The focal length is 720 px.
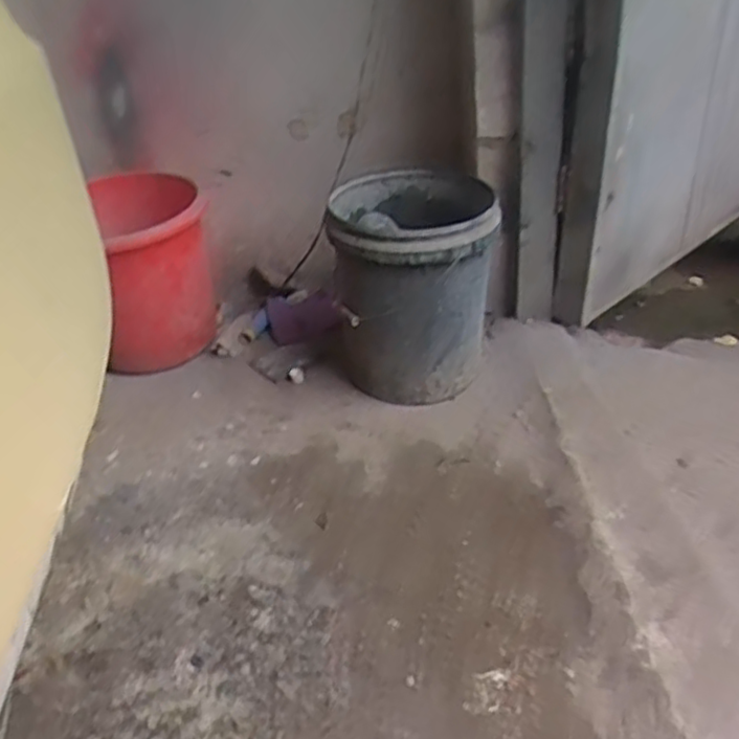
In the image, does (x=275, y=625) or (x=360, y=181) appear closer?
(x=275, y=625)

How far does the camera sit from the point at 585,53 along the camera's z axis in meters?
1.264

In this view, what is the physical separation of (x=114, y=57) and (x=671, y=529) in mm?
1498

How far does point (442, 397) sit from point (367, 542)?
1.335 ft

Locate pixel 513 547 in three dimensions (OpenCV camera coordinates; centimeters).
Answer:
(21.7, 26.9, 109.0)

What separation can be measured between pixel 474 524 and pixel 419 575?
133 millimetres

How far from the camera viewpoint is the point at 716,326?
6.620ft

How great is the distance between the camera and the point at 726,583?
3.294 feet

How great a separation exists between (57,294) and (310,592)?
2.110ft

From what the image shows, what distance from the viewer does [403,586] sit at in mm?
1046

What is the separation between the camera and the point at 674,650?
917 millimetres

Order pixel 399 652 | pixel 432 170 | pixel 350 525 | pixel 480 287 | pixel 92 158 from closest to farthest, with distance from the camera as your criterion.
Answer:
pixel 399 652
pixel 350 525
pixel 480 287
pixel 432 170
pixel 92 158

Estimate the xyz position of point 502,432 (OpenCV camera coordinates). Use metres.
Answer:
(0.241, 0.114, 1.308)

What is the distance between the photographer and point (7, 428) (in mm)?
462

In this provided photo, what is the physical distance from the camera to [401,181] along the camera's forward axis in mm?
1492

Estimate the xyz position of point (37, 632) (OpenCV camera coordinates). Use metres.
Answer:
(-0.474, 0.375, 1.032)

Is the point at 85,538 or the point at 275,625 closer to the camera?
the point at 275,625

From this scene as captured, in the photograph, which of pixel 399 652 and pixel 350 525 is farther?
pixel 350 525

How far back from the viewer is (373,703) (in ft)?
2.909

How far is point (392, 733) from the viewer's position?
0.853 meters

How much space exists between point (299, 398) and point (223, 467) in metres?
0.234

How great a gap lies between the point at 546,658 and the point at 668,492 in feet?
1.272

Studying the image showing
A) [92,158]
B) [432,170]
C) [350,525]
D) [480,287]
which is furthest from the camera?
[92,158]
